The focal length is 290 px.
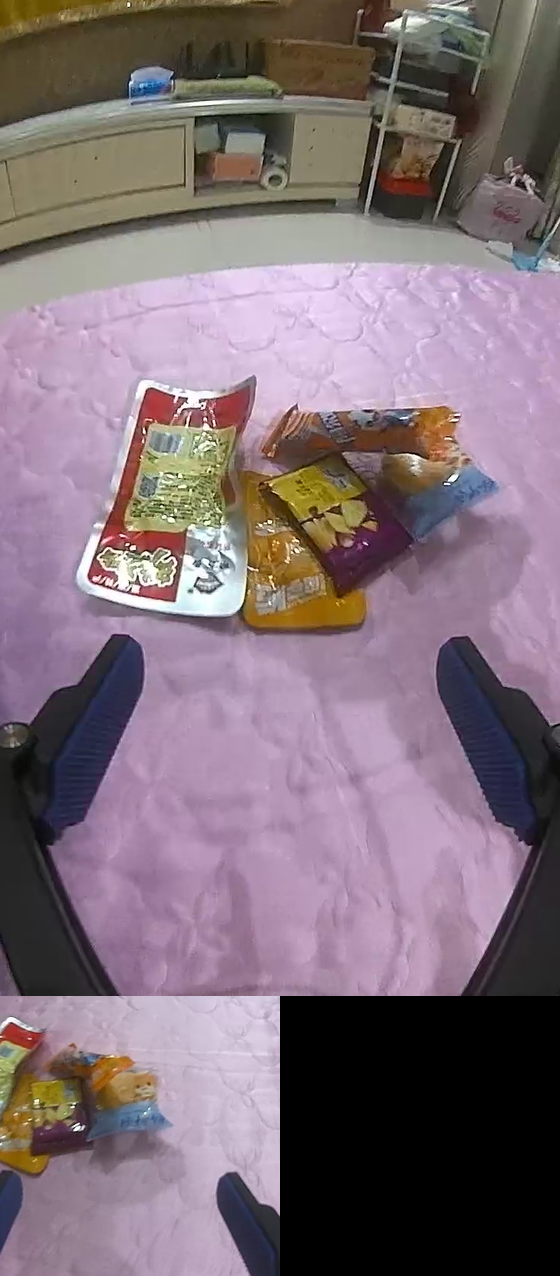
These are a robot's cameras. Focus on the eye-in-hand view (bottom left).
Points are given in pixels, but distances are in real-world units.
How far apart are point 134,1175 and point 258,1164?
0.338ft

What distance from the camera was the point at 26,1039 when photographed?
11.36 inches

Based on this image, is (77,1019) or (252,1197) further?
(77,1019)

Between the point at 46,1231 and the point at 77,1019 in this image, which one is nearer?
the point at 46,1231

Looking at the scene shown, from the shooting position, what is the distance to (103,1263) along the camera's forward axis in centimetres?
20.1

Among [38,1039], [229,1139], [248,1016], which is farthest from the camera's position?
[248,1016]

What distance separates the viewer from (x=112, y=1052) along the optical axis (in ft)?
0.94

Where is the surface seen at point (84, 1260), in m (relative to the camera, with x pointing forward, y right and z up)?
(0.202, -0.039, -0.094)

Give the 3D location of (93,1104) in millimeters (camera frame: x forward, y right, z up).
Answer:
(245, -39, 26)

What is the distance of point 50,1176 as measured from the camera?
231 millimetres

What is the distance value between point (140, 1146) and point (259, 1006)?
0.760ft

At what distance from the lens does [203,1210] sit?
21.6 centimetres

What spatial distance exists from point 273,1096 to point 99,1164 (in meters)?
0.17

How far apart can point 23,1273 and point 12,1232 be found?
35 mm

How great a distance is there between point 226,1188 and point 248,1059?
0.21m

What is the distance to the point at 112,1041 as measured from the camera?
0.29m

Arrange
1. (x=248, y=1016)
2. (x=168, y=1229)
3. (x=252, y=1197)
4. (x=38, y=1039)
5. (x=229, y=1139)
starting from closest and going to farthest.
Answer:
(x=252, y=1197) → (x=168, y=1229) → (x=229, y=1139) → (x=38, y=1039) → (x=248, y=1016)

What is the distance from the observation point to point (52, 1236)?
0.687ft

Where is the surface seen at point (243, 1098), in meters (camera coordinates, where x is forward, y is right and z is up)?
(0.258, 0.096, 0.033)

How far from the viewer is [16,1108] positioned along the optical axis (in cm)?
25.1

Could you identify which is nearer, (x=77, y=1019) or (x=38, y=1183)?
(x=38, y=1183)

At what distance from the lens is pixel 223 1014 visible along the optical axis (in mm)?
306

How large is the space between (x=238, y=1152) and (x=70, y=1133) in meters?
0.14
